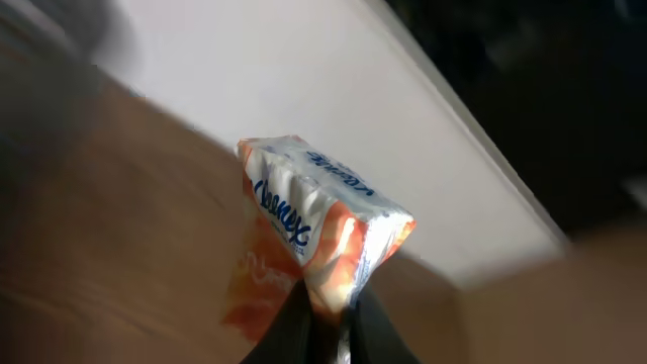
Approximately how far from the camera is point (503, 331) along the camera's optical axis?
0.89 meters

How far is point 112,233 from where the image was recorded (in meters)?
0.42

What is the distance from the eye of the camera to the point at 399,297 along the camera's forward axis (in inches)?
34.08

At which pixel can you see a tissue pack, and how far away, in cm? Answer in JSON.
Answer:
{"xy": [324, 222], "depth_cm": 7.7}

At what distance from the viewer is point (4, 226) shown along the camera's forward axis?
13.79 inches

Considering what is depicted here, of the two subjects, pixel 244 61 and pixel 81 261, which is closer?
pixel 81 261

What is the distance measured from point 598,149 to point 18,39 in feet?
3.67

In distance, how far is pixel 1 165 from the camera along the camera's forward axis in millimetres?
373

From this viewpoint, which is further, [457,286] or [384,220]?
[457,286]

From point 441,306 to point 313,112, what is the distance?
76.8 cm

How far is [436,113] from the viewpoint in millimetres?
585

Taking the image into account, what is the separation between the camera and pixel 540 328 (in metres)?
0.83

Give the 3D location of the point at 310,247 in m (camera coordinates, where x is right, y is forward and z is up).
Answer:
(-0.004, 0.079, -0.016)

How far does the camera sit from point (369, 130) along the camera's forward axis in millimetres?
613

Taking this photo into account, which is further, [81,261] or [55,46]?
[55,46]

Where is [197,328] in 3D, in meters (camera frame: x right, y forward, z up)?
(-0.176, 0.448, -0.200)

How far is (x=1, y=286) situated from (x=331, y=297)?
42.1 cm

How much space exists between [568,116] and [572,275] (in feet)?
1.39
